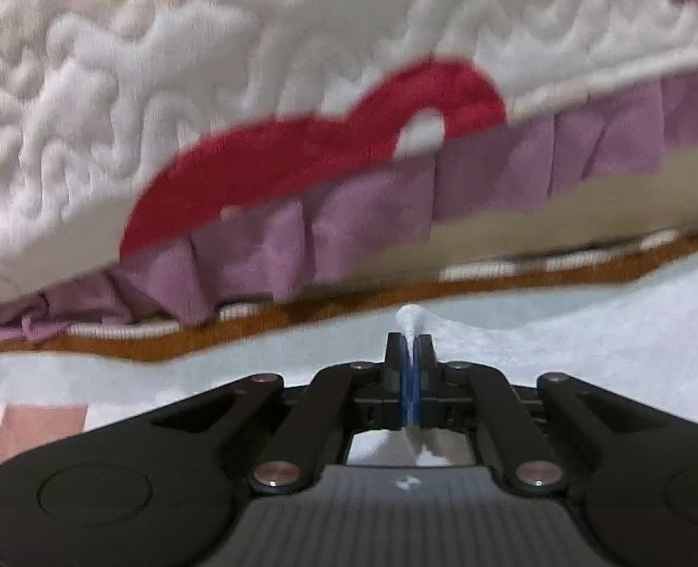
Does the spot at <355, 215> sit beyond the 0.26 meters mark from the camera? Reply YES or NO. NO.
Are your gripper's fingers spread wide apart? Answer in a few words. No, they're nearly closed.
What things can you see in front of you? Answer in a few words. Quilted cover with purple frill, white fabric, brown-edged fabric
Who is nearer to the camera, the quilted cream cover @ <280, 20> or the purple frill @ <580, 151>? The quilted cream cover.
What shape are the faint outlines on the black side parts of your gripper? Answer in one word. Circular
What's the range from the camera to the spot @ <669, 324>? 0.195 meters.
